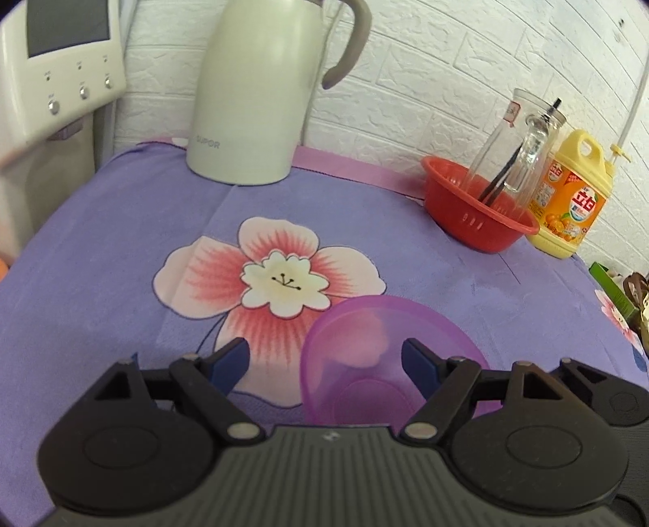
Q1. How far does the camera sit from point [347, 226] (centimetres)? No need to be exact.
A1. ~29 centimetres

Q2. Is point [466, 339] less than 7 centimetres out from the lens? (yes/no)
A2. No

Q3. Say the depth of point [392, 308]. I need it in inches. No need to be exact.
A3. ~6 inches

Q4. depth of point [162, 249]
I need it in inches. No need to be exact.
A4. ~7 inches

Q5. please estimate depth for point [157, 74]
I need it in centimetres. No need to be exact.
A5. ~30 centimetres

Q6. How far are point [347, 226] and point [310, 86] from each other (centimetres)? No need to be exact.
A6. ~15 centimetres

